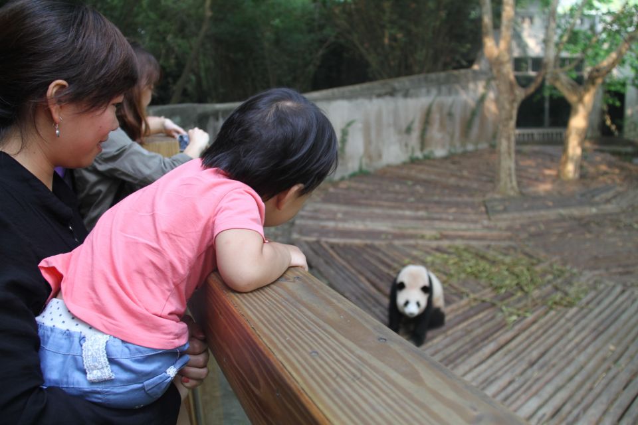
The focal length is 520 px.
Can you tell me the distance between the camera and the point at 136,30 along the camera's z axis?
5.95 meters

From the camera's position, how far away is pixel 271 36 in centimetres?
845

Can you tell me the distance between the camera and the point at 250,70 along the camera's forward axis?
8.73m

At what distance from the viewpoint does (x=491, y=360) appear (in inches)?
120

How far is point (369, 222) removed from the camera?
563cm

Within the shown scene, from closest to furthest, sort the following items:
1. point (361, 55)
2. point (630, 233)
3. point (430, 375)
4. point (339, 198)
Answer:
point (430, 375)
point (630, 233)
point (339, 198)
point (361, 55)

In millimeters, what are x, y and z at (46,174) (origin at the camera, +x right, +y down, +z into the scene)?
(-508, -70, 970)

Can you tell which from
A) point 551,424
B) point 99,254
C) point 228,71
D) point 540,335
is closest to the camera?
point 99,254

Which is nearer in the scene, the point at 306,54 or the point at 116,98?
the point at 116,98

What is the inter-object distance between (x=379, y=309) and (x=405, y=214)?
2194 millimetres

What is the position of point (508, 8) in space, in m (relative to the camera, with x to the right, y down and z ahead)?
(2.21, -2.38, 6.05)

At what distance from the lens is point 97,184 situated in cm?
165

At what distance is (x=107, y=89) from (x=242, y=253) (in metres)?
0.38

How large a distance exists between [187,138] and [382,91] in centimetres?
654

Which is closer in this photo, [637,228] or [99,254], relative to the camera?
[99,254]

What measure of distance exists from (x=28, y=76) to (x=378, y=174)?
7.30 m

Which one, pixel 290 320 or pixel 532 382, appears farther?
pixel 532 382

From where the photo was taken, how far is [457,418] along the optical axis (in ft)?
1.58

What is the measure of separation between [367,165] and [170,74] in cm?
366

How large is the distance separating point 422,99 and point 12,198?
8638mm

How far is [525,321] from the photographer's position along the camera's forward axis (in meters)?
3.46

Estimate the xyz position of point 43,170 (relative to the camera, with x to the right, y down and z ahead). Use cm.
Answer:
(-51, -8, 96)

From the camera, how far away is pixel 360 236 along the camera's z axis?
526 centimetres
